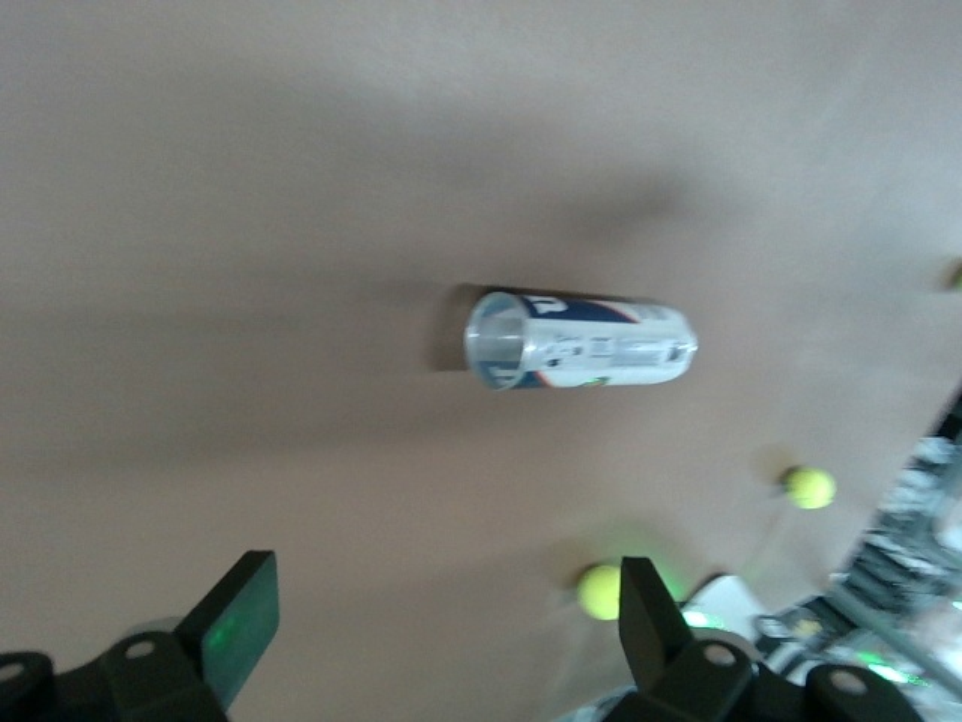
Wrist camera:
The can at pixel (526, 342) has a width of 3 in.
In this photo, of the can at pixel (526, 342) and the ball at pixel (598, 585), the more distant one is the ball.
